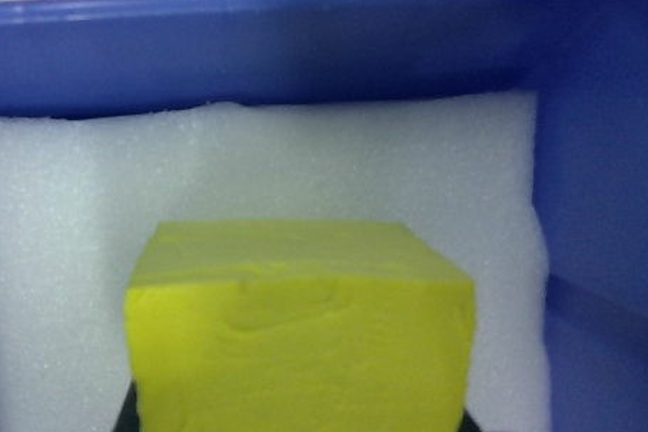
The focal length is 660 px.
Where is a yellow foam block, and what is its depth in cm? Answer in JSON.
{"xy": [299, 348], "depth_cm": 12.3}
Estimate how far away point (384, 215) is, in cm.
18.2
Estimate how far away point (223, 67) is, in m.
0.167
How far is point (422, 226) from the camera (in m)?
0.181
